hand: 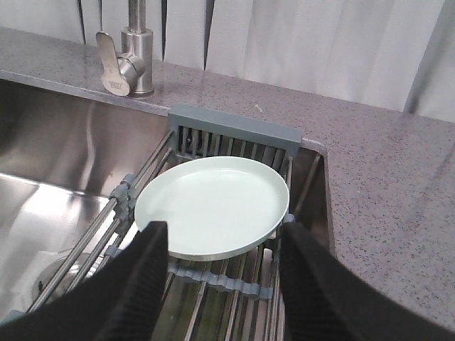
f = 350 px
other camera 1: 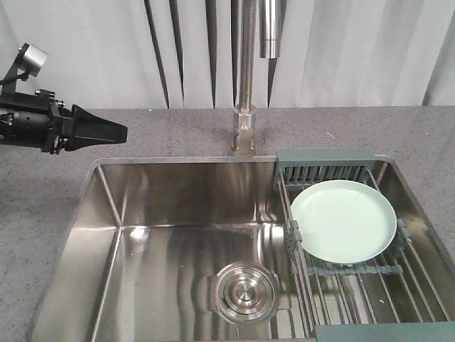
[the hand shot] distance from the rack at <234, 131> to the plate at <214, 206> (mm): 121
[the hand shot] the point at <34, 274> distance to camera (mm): 490
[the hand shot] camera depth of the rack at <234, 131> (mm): 501
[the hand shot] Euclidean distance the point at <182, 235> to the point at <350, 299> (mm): 336
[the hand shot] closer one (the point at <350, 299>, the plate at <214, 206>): point at <350, 299>
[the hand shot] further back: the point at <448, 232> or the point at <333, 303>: point at <448, 232>
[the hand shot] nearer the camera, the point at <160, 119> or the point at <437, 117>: point at <160, 119>
